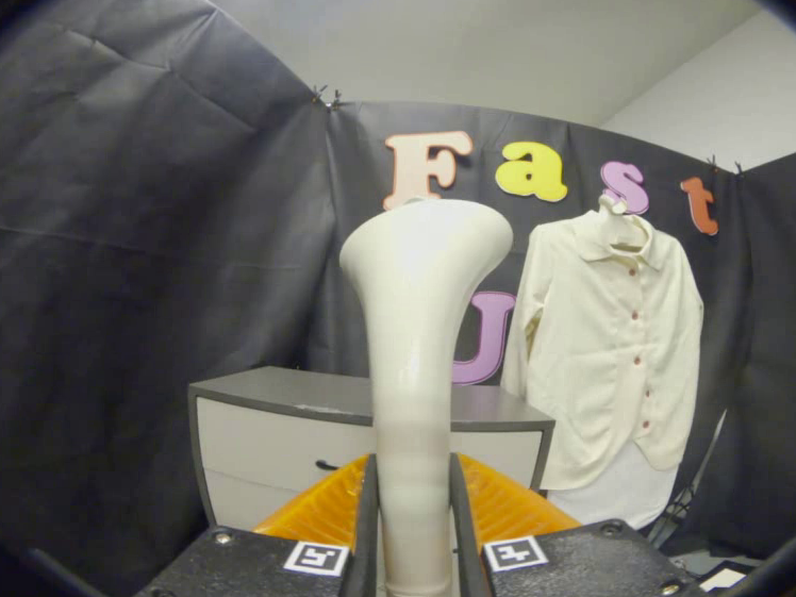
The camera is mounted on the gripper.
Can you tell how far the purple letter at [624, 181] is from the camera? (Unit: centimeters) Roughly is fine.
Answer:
That's 100 centimeters.
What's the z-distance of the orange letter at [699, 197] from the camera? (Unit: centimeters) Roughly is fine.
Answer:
About 100 centimeters from the camera.
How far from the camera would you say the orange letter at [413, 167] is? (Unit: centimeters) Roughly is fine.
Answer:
About 95 centimeters from the camera.
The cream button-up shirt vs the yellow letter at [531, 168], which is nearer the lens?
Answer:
The nearer one is the cream button-up shirt.
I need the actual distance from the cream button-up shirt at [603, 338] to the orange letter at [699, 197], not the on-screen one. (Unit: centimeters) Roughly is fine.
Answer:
Just about 106 centimeters.
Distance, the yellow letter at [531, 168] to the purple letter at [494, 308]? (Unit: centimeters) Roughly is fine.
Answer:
Close to 52 centimeters.
